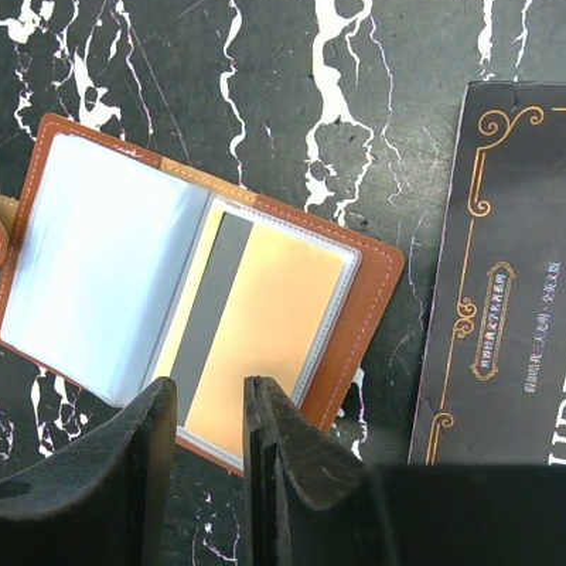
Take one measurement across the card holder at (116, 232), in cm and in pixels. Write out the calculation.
True size: about 9.8 cm
Edges: (117, 405), (215, 177)
Apparent size = sqrt((215 - 117)^2 + (405 - 177)^2) = 248 px
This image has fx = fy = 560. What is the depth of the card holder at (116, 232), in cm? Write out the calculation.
Distance = focal length * true size / apparent size = 560 * 9.8 / 248 = 22.1 cm
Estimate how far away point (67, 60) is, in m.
0.23
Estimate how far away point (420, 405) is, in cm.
19.4
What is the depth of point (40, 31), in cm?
22.8
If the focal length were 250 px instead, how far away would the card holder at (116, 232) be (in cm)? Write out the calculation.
Distance = focal length * true size / apparent size = 250 * 9.8 / 248 = 9.9 cm
